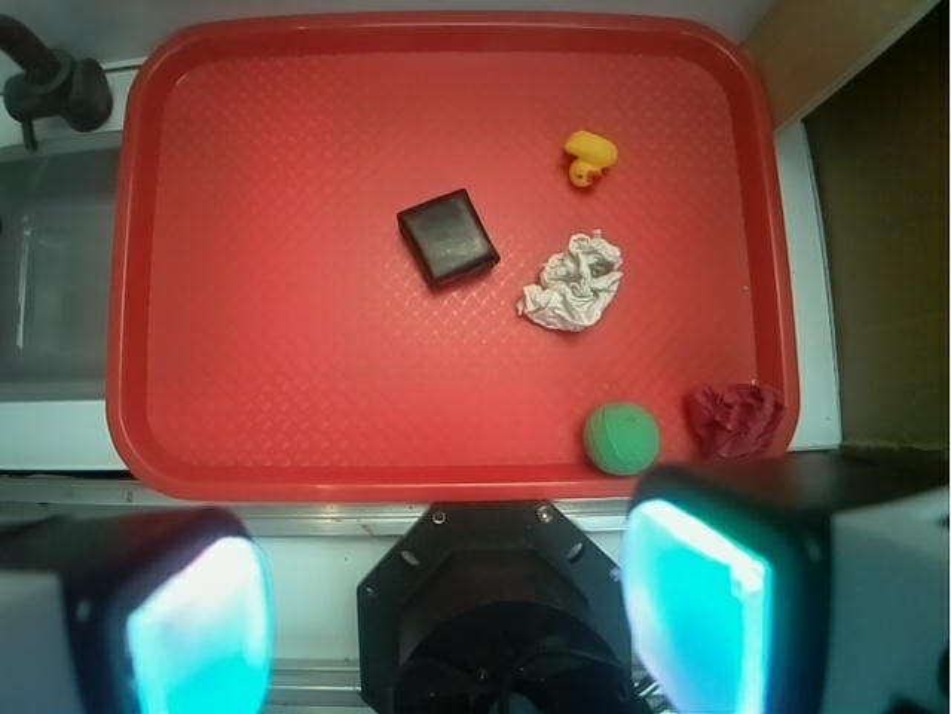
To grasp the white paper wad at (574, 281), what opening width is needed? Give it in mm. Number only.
66
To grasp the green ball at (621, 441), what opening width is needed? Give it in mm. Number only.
45
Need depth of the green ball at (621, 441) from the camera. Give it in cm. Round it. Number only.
28
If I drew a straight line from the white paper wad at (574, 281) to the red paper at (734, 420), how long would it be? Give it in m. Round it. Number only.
0.13
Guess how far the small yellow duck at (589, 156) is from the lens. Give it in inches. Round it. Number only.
12
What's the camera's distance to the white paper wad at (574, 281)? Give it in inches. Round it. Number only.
12
